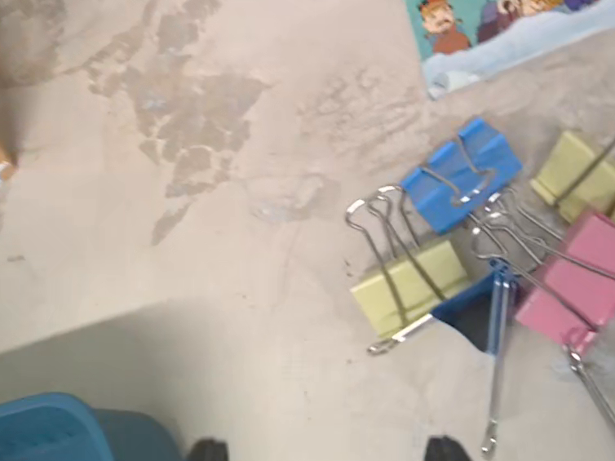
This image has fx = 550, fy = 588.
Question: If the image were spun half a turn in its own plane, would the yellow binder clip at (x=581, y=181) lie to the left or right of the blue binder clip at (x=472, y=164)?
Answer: left

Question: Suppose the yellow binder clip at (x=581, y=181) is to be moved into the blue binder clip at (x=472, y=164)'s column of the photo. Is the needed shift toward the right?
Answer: no

